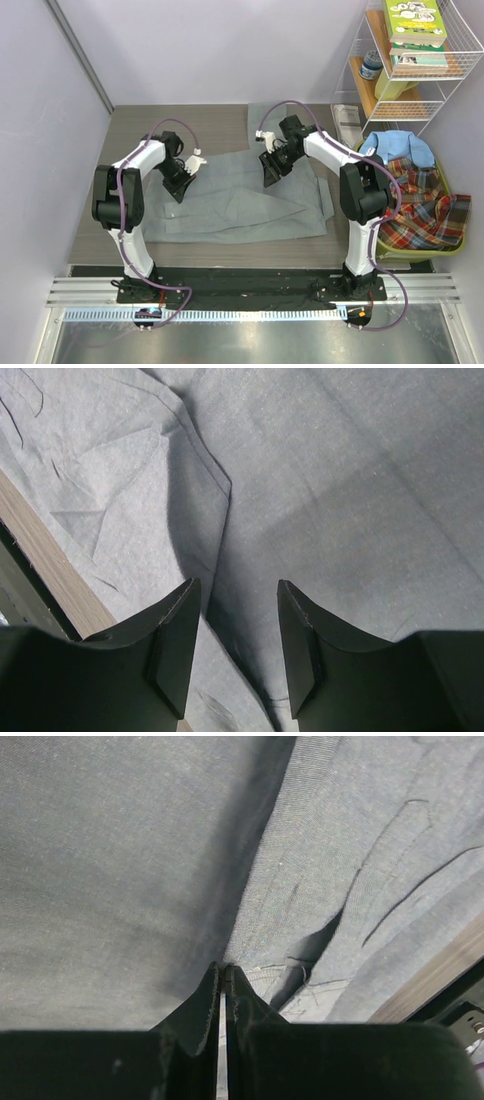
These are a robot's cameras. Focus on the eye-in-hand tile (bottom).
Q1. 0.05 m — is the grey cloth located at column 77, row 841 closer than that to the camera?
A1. nope

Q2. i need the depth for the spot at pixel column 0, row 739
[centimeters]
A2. The camera is 10.1 cm from the spot at pixel column 0, row 739.

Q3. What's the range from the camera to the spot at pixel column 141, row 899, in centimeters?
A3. 14.8 cm.

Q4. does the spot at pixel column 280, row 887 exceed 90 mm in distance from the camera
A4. yep

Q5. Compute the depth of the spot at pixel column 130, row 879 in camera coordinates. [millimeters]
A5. Maybe 141 mm.

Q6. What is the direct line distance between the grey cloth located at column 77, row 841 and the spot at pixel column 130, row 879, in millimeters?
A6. That's roughly 24 mm.

